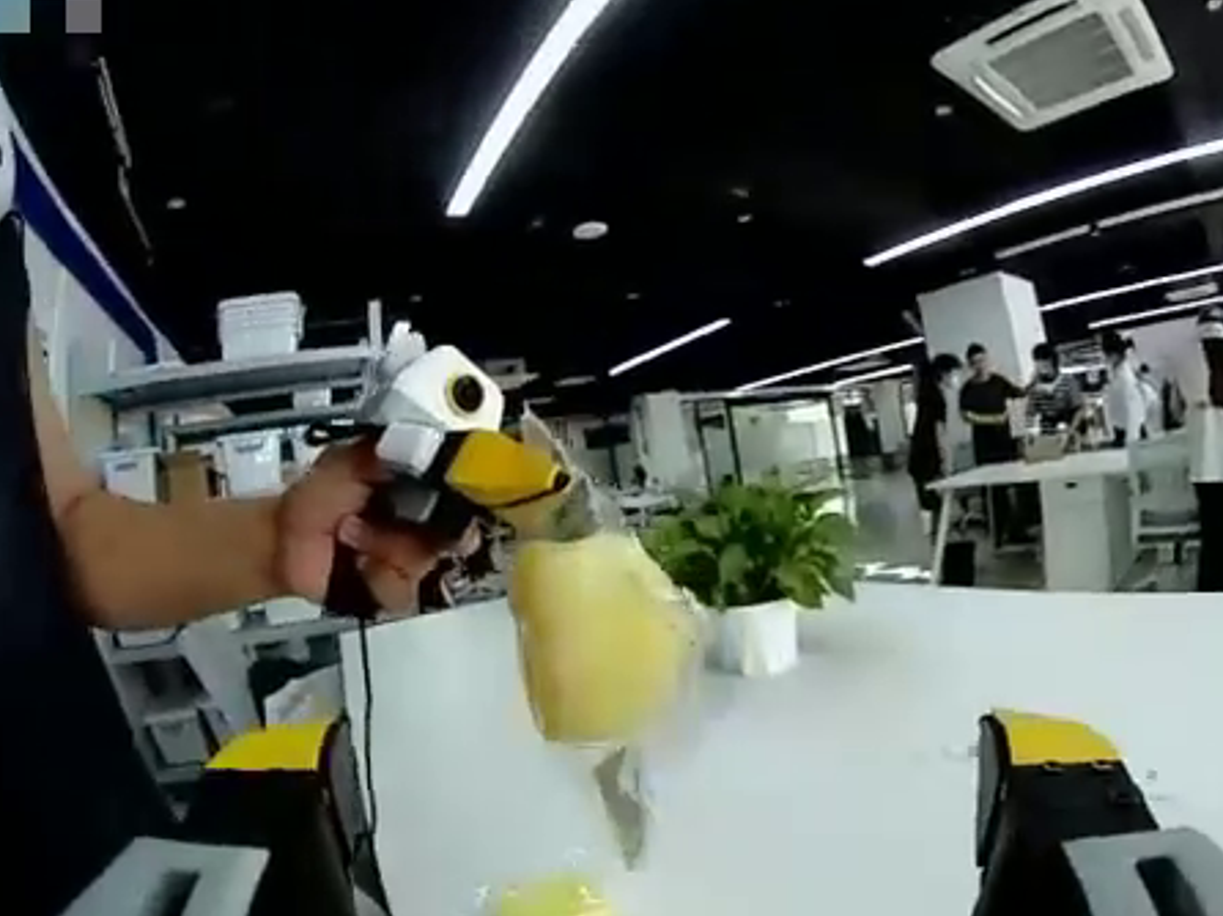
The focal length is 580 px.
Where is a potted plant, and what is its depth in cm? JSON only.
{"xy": [760, 549], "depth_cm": 86.7}
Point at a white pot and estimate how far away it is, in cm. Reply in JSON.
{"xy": [755, 645], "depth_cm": 89.6}
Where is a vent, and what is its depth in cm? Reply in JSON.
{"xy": [1035, 86], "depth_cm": 162.0}
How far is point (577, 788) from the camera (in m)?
0.616
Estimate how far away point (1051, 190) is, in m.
2.864
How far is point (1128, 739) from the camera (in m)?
0.421
